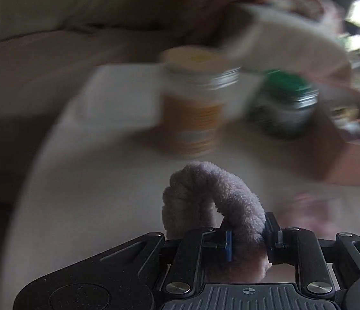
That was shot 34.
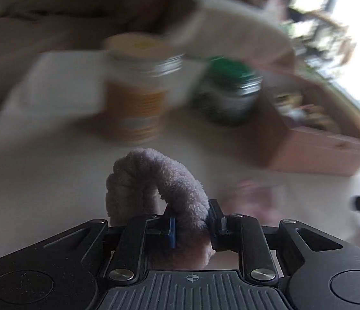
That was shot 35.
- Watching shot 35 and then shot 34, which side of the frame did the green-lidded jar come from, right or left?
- left
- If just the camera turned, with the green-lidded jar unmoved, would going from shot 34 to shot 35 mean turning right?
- yes
